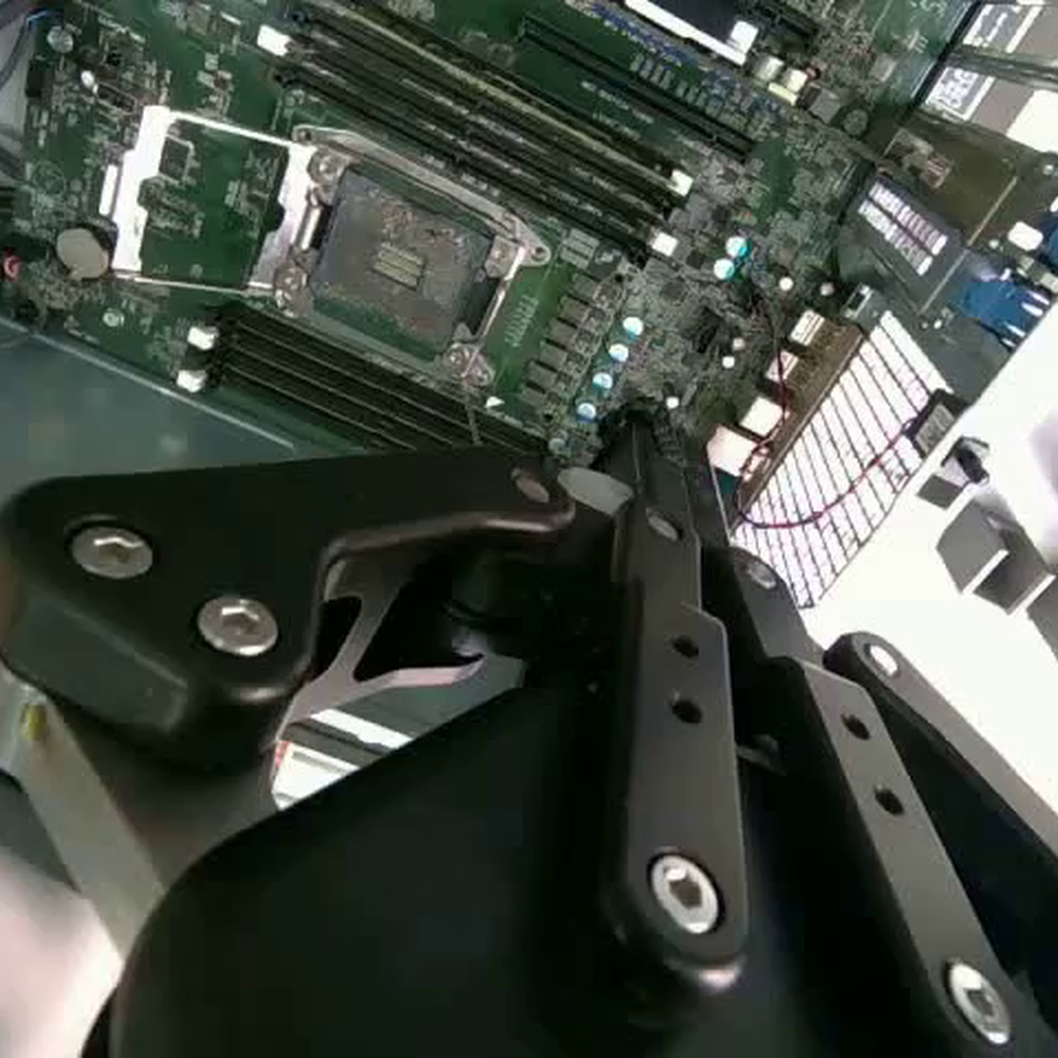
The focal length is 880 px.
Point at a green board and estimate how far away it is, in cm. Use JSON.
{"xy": [571, 115], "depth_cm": 30.9}
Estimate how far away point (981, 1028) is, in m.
0.063
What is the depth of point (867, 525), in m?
0.235
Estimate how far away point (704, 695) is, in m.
0.089
